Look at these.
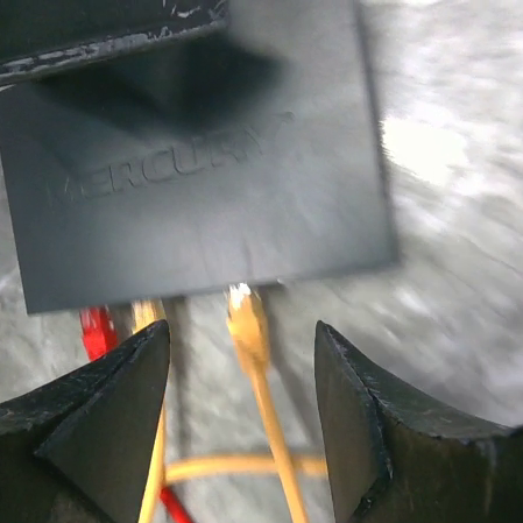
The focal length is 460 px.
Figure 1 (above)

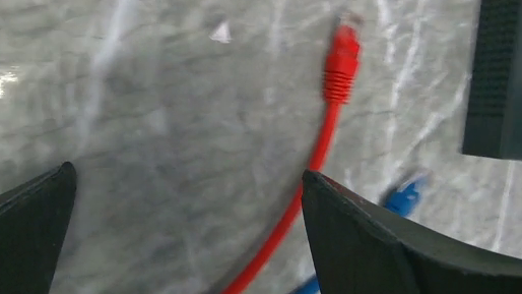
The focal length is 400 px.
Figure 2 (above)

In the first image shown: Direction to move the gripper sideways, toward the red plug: left.
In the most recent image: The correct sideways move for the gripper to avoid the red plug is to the left.
